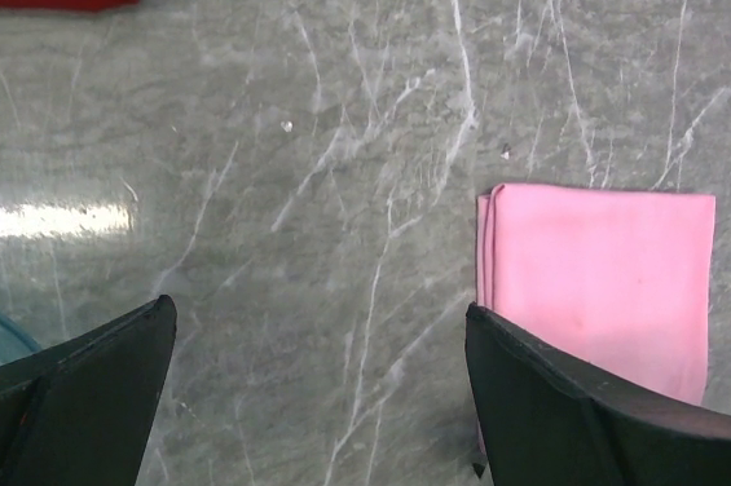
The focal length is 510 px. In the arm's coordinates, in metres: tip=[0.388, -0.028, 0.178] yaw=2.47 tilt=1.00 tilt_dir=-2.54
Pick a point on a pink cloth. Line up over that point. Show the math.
Pink cloth: at (597, 270)
Where the gripper would land: (214, 296)
Offset right in the picture ≈ 0.318 m
Offset up in the picture ≈ 0.021 m
Picture right, in the arm's axes = (cos(yaw), sin(yaw)) = (cos(2.47), sin(2.47)) = (-0.783, 0.622)
Picture up, in the arm's axes = (-sin(yaw), cos(yaw)) = (-0.622, -0.783)
Move = offset right × picture right + offset up × picture up = 0.318 × (-0.783, 0.622) + 0.021 × (-0.622, -0.783) = (-0.262, 0.181) m
Goal = tip + move = (0.388, -0.028) + (-0.262, 0.181) = (0.126, 0.153) m
Length of the move = √((-0.262)² + 0.181²) = 0.318 m
Already lined up (within 0.02 m)? 0.318 ≥ 0.02, so no
